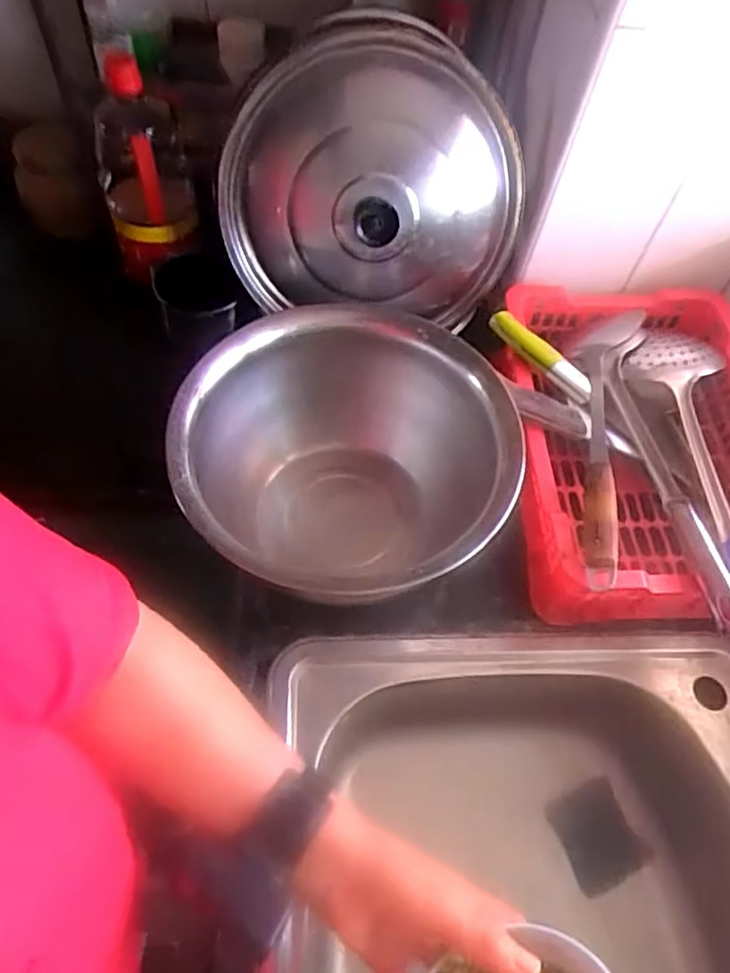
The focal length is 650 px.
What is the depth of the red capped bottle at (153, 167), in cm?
69.2
